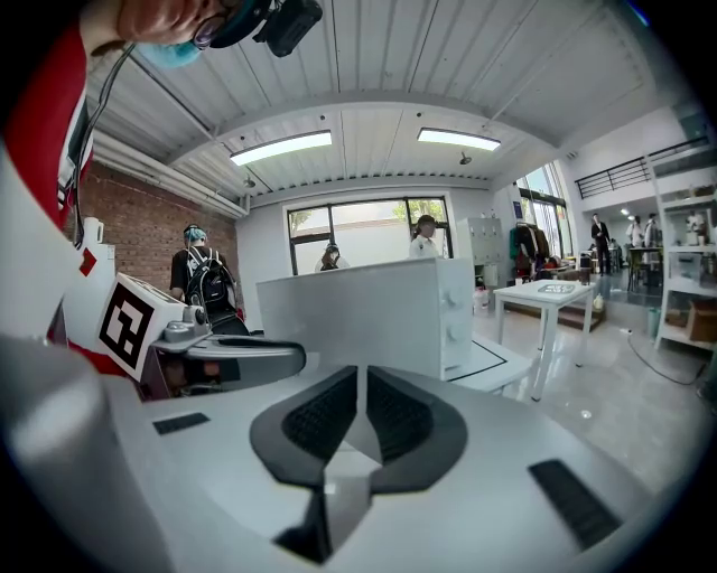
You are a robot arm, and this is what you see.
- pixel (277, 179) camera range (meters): 2.64
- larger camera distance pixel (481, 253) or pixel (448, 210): pixel (448, 210)
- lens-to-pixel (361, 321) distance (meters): 0.14
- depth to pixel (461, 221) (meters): 2.92
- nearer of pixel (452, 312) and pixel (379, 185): pixel (452, 312)
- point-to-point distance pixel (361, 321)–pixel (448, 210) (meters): 4.11
